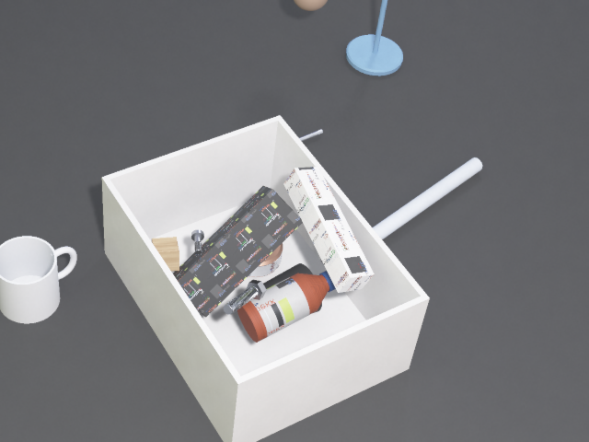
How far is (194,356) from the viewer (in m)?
1.598

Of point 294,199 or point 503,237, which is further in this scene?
point 503,237

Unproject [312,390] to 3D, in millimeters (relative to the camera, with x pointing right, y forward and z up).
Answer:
(25, 1605, -232)

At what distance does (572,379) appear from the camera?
1.742 m

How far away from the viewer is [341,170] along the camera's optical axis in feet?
6.512

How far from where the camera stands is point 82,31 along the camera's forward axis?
7.082ft

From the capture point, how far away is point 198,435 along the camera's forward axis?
5.313 feet

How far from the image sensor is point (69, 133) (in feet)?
6.504

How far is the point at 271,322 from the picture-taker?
1.635 metres

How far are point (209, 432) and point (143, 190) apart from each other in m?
0.376

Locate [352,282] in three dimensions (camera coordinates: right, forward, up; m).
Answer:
(0.080, 1.632, -0.085)

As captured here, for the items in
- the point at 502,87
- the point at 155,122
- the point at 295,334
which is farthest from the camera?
the point at 502,87

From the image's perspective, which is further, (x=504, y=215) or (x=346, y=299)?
(x=504, y=215)

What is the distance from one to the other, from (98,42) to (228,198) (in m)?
0.467

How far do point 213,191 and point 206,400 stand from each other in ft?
1.211

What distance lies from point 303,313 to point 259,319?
68 millimetres

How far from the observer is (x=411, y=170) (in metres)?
2.001
